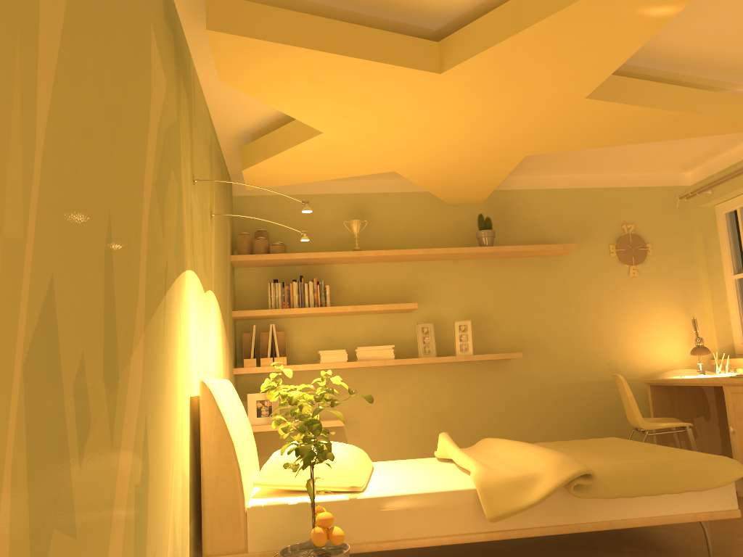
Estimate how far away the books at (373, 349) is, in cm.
476.1
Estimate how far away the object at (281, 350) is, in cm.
466.7
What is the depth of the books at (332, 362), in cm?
470.2
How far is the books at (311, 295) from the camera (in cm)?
475.4
